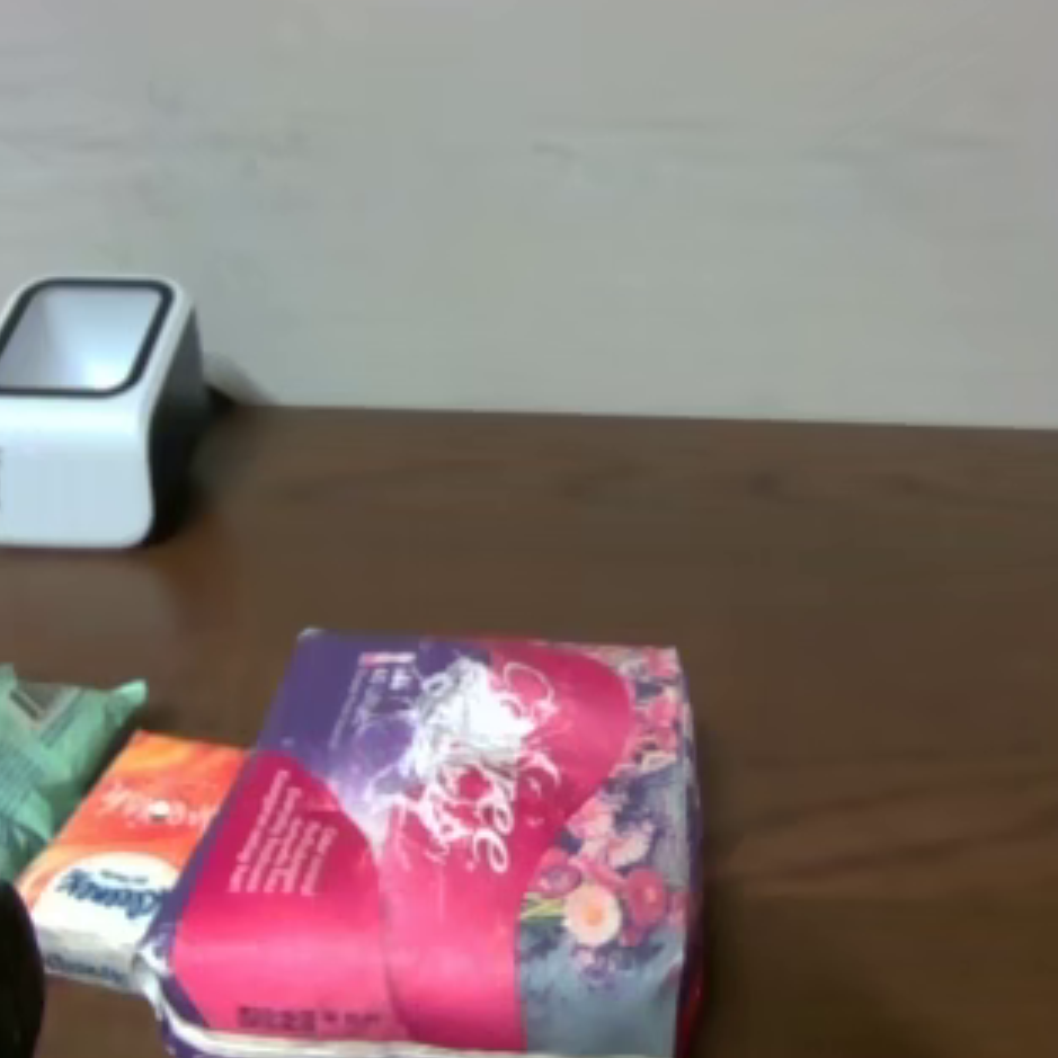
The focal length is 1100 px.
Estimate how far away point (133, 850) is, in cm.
28.0
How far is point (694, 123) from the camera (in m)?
0.52
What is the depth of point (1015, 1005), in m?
0.28
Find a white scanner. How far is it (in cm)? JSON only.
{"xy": [69, 403], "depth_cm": 44.4}
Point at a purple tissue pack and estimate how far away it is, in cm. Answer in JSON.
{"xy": [447, 856], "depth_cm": 24.4}
